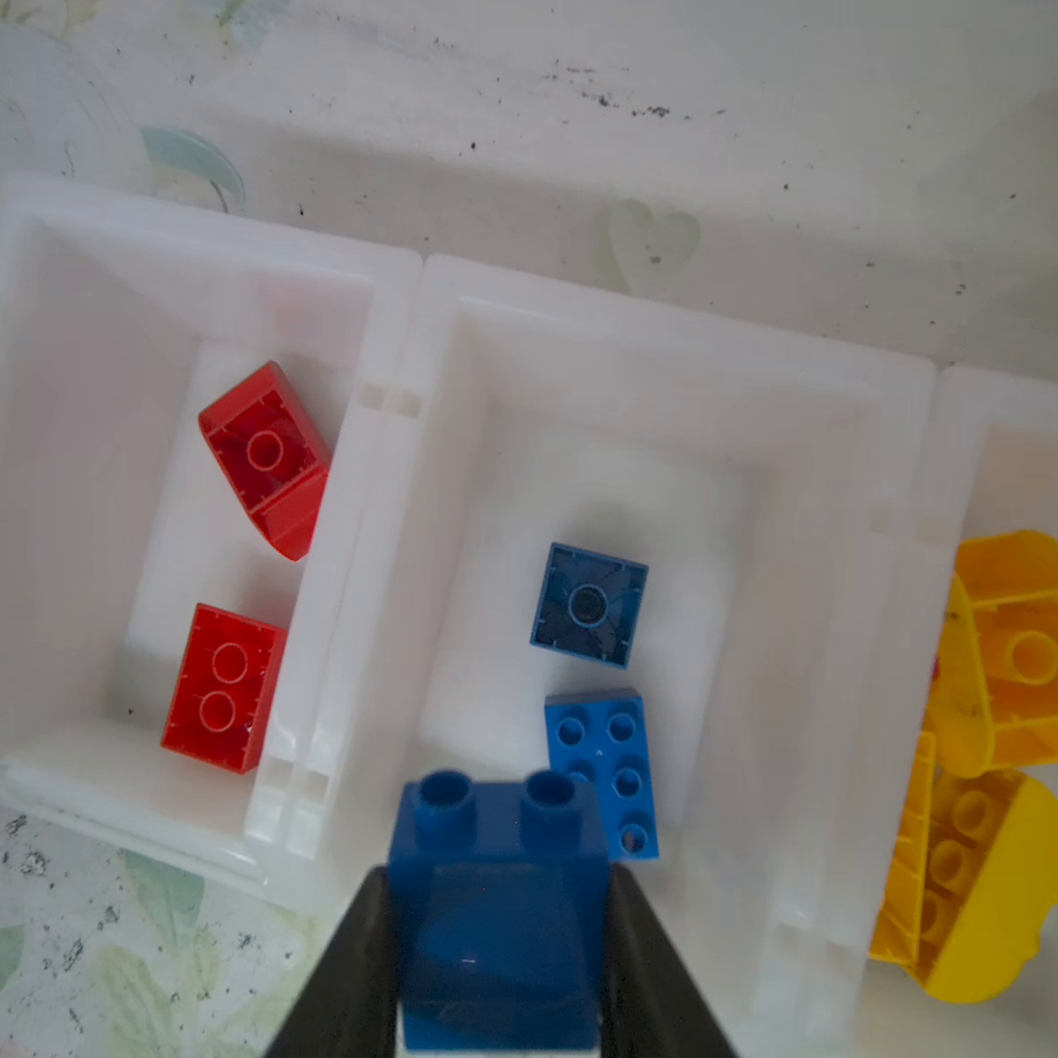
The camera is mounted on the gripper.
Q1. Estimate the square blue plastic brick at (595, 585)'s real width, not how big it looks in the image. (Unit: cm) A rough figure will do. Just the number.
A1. 3

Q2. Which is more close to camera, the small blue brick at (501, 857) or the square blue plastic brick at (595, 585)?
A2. small blue brick

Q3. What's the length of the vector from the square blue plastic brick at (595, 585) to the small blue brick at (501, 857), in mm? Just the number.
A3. 115

